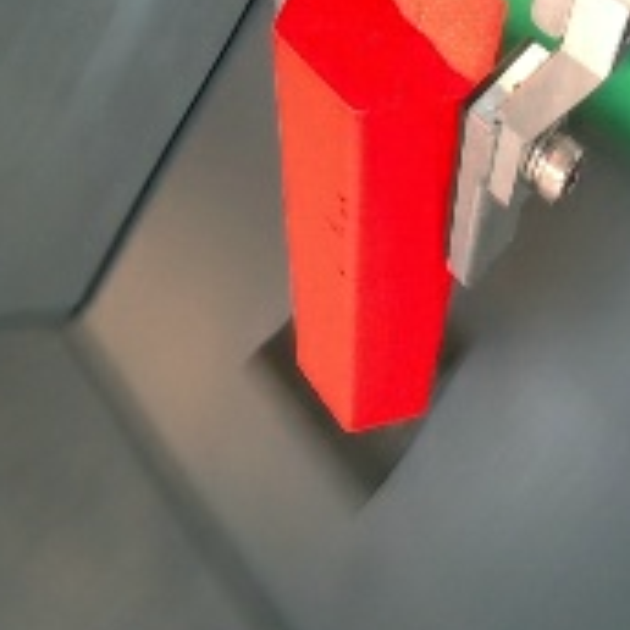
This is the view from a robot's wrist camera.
Question: How far apart are pixel (x=309, y=280) and pixel (x=591, y=426) in real space, point to point (cm)? Format: JSON
Answer: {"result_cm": 29.1}

Question: How far apart are pixel (x=173, y=620) and pixel (x=188, y=456) in real space, point to point (cm)? Format: JSON
Answer: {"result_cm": 9.8}

Question: How far apart are pixel (x=309, y=53) and pixel (x=294, y=210) in real space, point to point (cm)? Format: JSON
Answer: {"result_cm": 3.9}

Question: Looking at this photo, what's the depth of pixel (x=309, y=280) (cm)? Format: JSON
Answer: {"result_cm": 16.8}

Question: For this image, determine the depth of pixel (x=419, y=499). Report lengths in cm. Format: JSON
Answer: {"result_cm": 42.4}

Question: How far away does pixel (x=309, y=53) sit from the point where this was shot (cm)? Format: JSON
Answer: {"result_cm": 12.5}

Question: i need the depth for pixel (x=294, y=210)
Report lengths in cm. Format: JSON
Answer: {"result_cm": 15.7}

Question: Pick the nearer of pixel (x=173, y=620) and pixel (x=591, y=426). Format: JSON
Answer: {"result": "pixel (x=591, y=426)"}

